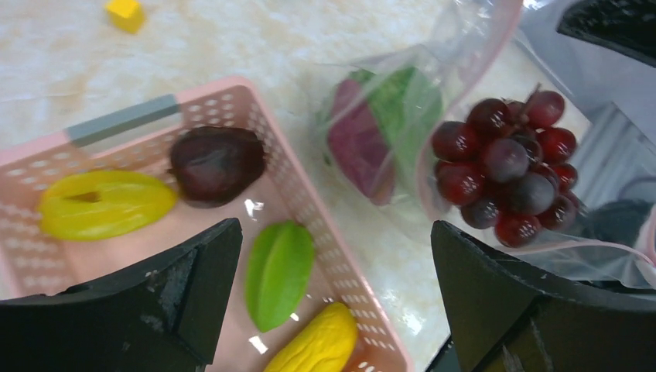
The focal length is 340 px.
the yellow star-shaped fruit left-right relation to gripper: Left
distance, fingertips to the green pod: 153 mm
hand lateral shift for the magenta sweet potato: 19 mm to the right
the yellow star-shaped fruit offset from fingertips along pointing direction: 76 mm
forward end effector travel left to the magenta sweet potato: 117 mm
